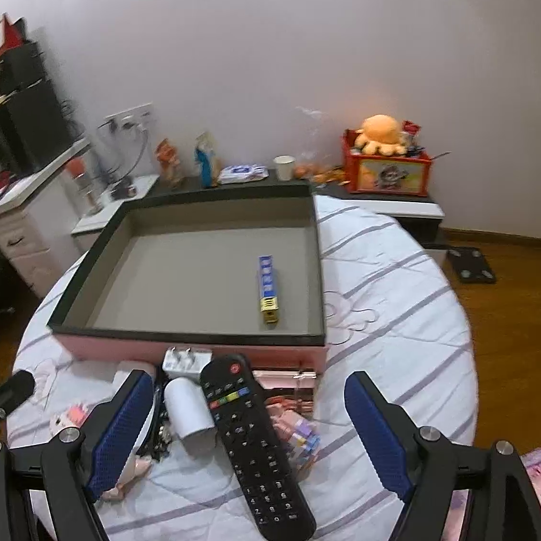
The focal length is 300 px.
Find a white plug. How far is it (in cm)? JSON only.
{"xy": [186, 360], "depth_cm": 23.2}
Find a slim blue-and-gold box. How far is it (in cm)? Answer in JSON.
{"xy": [268, 289], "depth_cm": 29.5}
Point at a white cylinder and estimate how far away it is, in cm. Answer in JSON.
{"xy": [189, 412], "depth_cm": 20.0}
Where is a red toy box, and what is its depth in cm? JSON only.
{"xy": [387, 175], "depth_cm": 91.7}
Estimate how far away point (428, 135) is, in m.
0.94
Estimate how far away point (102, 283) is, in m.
0.36
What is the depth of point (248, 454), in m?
0.18
